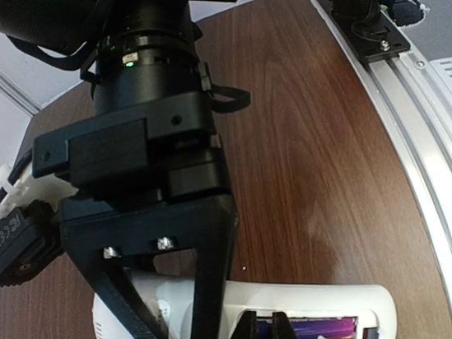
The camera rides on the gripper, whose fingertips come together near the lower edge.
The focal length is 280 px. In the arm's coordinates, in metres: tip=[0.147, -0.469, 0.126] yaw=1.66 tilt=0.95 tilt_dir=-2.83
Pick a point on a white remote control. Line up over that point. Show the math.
White remote control: pixel (305, 303)
Spot straight below the gripper: (272, 322)
Error right in the image ≈ 0.012 m
Error up in the image ≈ 0.008 m
Image right, in the arm's axes = (cos(yaw), sin(yaw)) = (cos(1.66), sin(1.66)) = (-0.089, 0.996)
Image up, in the arm's axes = (-sin(yaw), cos(yaw)) = (-0.996, -0.089)
Move = error right * image right + error up * image up = 0.012 * (-0.089, 0.996) + 0.008 * (-0.996, -0.089) = (-0.009, 0.011) m
Target = tip + move = (0.147, -0.469) + (-0.009, 0.011) = (0.138, -0.458) m
Distance to move = sqrt((-0.009)^2 + 0.011^2) = 0.014 m
Lined up to begin with (within 0.02 m)? 0.014 < 0.02, so yes
